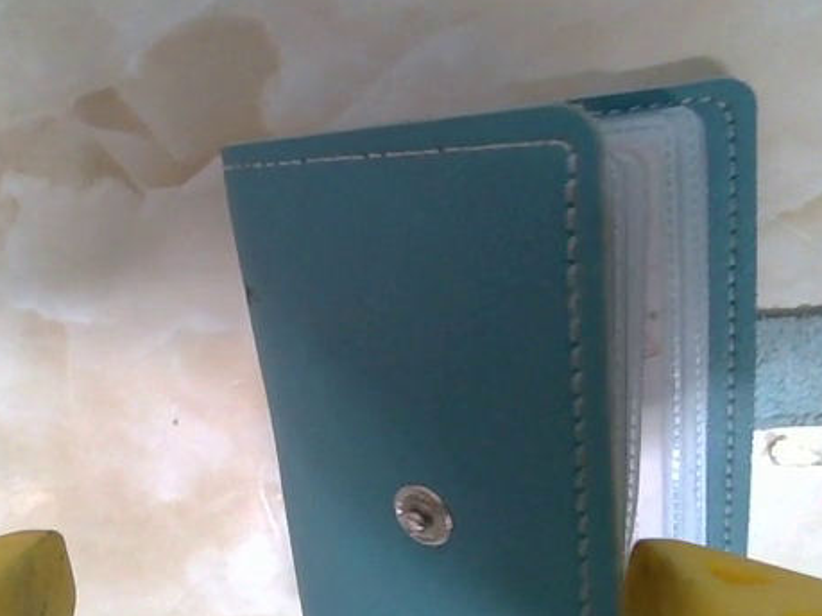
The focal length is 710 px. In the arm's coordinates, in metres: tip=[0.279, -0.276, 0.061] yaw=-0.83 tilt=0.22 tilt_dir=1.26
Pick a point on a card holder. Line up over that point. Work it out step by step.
Card holder: pixel (409, 416)
Where the gripper would land: (358, 509)
Gap right in the image ≈ 0.008 m
Gap up in the image ≈ 0.019 m
Image right, in the arm's axes = (cos(yaw), sin(yaw)) = (cos(-0.83), sin(-0.83)) = (0.675, -0.738)
Image up, in the arm's axes = (-sin(yaw), cos(yaw)) = (0.738, 0.675)
Move = gap right * image right + gap up * image up = 0.008 * (0.675, -0.738) + 0.019 * (0.738, 0.675) = (0.019, 0.007) m
Target = tip + move = (0.279, -0.276) + (0.019, 0.007) = (0.298, -0.269) m
Distance to move = sqrt(0.019^2 + 0.007^2) = 0.02025 m
Lined up already (within 0.02 m)? 0.02025 >= 0.02, so no
